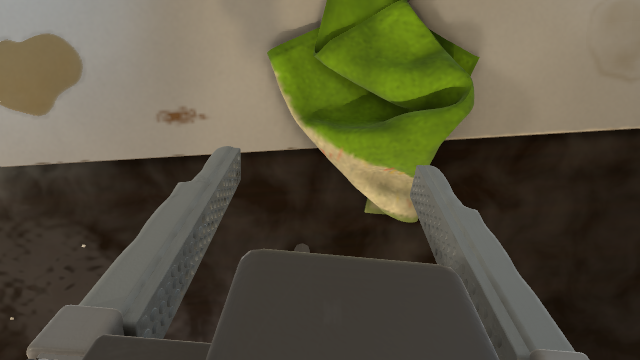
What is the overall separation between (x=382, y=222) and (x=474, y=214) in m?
0.17

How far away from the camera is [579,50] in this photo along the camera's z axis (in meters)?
0.28

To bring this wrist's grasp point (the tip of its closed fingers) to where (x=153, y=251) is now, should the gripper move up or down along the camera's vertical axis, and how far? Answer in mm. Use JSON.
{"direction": "down", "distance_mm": 22}

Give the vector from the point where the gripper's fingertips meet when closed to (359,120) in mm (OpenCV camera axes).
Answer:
(27, -42, 108)

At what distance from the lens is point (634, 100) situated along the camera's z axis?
0.28 meters

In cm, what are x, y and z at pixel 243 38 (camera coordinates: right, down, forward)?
(-5.8, -10.8, 27.3)

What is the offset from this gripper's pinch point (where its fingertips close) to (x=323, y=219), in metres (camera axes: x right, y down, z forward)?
(-0.001, 0.037, 0.131)

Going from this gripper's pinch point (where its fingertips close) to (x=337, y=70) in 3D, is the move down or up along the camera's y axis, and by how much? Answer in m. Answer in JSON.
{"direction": "up", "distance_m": 0.076}

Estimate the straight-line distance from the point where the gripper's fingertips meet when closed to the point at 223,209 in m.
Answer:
0.05

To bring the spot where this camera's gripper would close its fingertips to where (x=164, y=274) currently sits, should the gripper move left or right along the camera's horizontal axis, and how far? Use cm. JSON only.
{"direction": "left", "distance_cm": 4.2}

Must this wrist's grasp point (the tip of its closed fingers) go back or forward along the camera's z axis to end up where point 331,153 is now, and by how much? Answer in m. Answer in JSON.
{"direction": "forward", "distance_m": 0.098}

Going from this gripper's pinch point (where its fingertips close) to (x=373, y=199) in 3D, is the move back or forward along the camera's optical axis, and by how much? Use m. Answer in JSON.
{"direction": "forward", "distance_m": 0.113}

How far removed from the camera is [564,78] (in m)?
0.28

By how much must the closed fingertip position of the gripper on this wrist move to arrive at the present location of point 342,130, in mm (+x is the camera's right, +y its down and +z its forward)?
(13, -32, 89)

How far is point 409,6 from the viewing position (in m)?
0.25

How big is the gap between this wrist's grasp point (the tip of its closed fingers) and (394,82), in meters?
0.12

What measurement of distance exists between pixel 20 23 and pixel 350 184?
0.920 ft

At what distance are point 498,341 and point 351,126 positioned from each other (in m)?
0.20

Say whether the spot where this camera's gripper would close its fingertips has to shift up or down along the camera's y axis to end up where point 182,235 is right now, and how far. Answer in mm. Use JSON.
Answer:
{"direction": "down", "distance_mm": 20}

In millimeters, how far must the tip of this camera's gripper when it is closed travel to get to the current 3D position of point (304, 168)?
127
